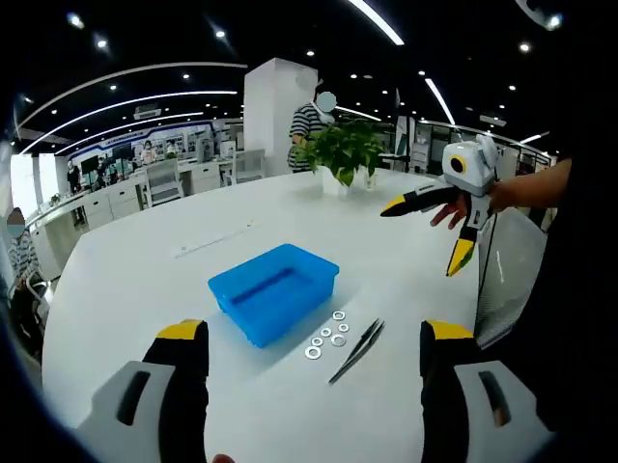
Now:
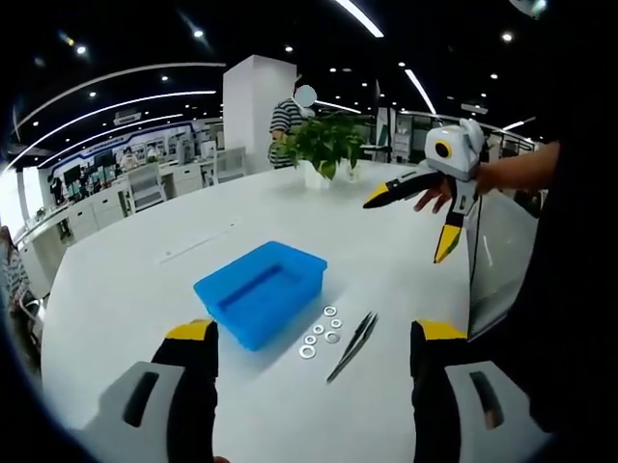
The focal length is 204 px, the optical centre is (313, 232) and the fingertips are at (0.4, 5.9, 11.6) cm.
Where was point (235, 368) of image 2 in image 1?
[241, 365]
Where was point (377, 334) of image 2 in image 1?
[382, 340]
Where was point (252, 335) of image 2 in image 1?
[261, 332]
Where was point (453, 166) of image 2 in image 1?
[467, 181]
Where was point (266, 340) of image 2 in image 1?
[274, 338]
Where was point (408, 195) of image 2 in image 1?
[425, 207]
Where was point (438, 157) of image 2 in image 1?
[454, 172]
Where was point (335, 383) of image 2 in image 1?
[338, 385]
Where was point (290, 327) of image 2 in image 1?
[298, 328]
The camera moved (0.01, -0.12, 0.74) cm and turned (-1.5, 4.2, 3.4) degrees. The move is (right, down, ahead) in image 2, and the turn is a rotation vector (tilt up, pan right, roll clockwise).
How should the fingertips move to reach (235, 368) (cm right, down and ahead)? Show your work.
In image 1: (241, 365)
Lens distortion: too large to triangulate
Estimated depth ≈ 18.9 cm
Right of the camera ≈ -9.2 cm
Down from the camera ≈ 16.2 cm
From the fingertips = (right, down, depth) - fingertips = (-9.2, 16.2, 18.9) - (0.4, 5.9, 11.6) = (-9.6, 10.3, 7.3) cm
Would closing now pinch that exact spot? no
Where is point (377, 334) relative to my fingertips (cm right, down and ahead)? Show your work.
In image 1: (382, 340)
Lens distortion: too large to triangulate
Estimated depth ≈ 23.6 cm
Right of the camera ≈ 8.4 cm
Down from the camera ≈ 13.5 cm
From the fingertips = (right, down, depth) - fingertips = (8.4, 13.5, 23.6) - (0.4, 5.9, 11.6) = (8.0, 7.6, 12.0) cm
Would closing now pinch that exact spot? no
